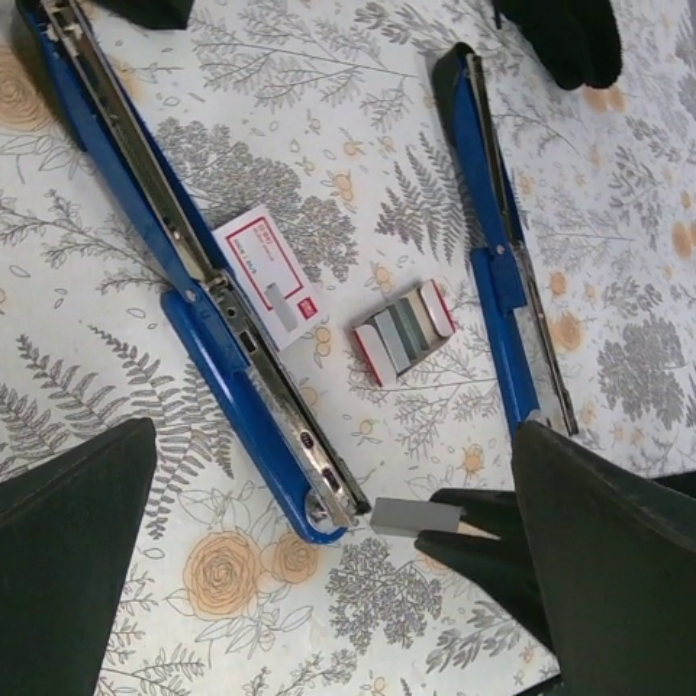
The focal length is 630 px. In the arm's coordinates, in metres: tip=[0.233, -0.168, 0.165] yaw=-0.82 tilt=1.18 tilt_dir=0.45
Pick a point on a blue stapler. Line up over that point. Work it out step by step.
Blue stapler: pixel (210, 315)
Going straight down, the gripper lands at: (127, 458)
Offset right in the image ≈ 0.025 m
Offset up in the image ≈ 0.064 m
Image right, in the arm's axes = (cos(yaw), sin(yaw)) = (cos(-0.82), sin(-0.82)) = (0.682, -0.731)
Image up, in the arm's axes = (-sin(yaw), cos(yaw)) = (0.731, 0.682)
Move = offset right × image right + offset up × image up = 0.025 × (0.682, -0.731) + 0.064 × (0.731, 0.682) = (0.064, 0.025) m
Target = tip + move = (0.233, -0.168) + (0.064, 0.025) = (0.297, -0.143) m
Length of the move = √(0.064² + 0.025²) = 0.069 m
Lined up before moving (within 0.02 m)? 0.069 ≥ 0.02, so no
